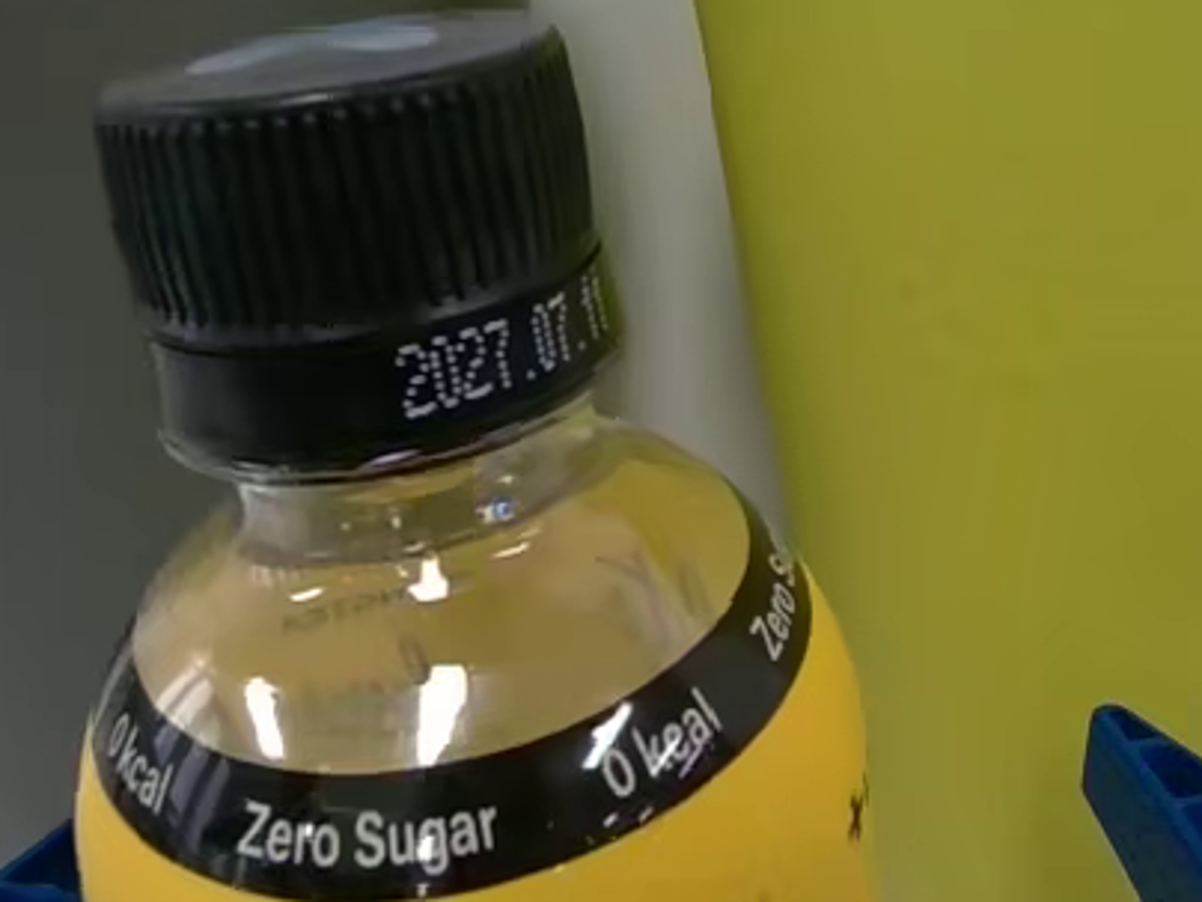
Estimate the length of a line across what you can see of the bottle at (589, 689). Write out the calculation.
Actual size ≈ 5.6 cm
Edges: (103, 697), (853, 686)
Apparent size = √((853 − 103)² + (697 − 686)²) = 750 px
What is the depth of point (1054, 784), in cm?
18.0
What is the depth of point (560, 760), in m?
0.072
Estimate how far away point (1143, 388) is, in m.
0.136
